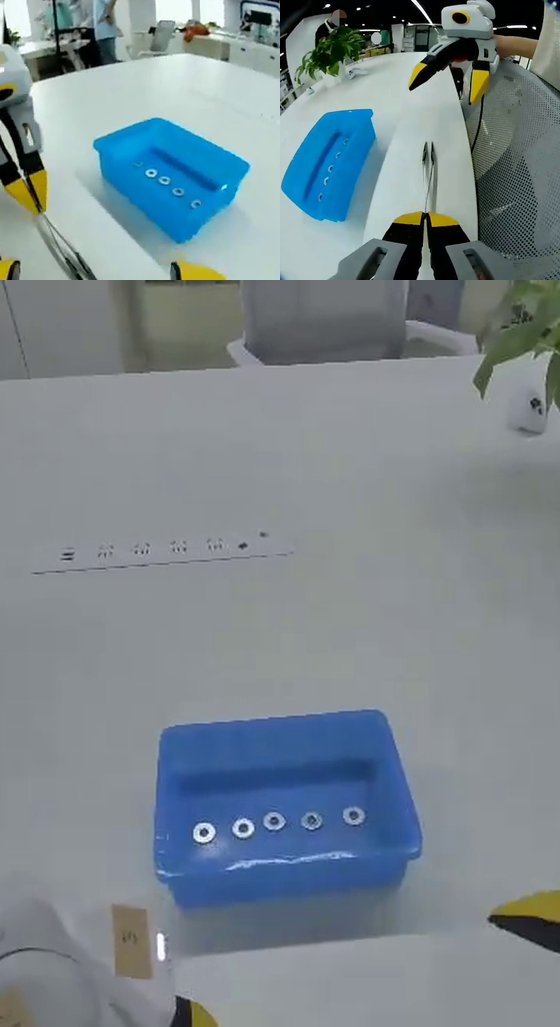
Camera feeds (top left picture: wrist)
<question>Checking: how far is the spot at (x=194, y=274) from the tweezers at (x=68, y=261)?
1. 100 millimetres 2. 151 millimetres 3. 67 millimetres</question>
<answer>2</answer>
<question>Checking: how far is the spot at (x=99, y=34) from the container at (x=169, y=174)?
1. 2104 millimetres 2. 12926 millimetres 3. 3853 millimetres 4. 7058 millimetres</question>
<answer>1</answer>
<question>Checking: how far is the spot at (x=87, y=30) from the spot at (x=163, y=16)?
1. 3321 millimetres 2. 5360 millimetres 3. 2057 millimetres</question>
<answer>1</answer>
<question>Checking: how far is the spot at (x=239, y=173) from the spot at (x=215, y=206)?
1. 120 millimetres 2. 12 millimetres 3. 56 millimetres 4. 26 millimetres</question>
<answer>3</answer>
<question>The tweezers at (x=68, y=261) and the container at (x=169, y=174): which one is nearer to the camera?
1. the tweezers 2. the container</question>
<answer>1</answer>
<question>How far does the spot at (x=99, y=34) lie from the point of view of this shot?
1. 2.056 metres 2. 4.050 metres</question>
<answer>1</answer>
